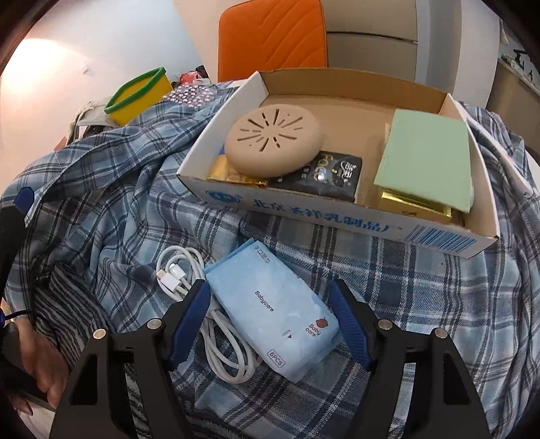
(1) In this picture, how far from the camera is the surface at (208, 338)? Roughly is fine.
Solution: The range from the camera to the surface at (208, 338) is 11 centimetres.
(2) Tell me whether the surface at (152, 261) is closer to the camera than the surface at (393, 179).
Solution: no
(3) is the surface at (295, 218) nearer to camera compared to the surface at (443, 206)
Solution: no
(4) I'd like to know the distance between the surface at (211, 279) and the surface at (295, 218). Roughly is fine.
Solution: A string stretched from the surface at (211, 279) to the surface at (295, 218) would measure 7 centimetres.
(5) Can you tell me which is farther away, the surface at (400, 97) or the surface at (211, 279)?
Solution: Of the pair the surface at (400, 97) and the surface at (211, 279), the one farther out is the surface at (400, 97).
